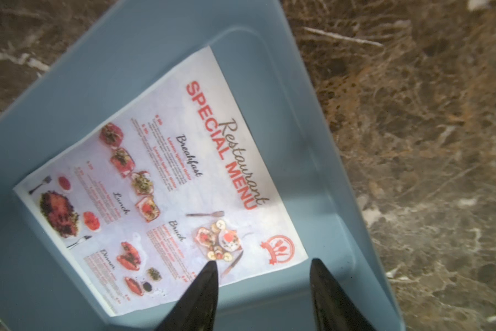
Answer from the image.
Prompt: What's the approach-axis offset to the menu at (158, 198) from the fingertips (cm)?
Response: Around 4.7 cm

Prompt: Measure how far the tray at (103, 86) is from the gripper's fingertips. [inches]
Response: Around 5.6 in

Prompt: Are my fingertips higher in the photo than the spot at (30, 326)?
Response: Yes

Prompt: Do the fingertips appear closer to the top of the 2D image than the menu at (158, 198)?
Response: No

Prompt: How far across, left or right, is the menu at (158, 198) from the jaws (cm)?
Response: Left: 7.7 cm

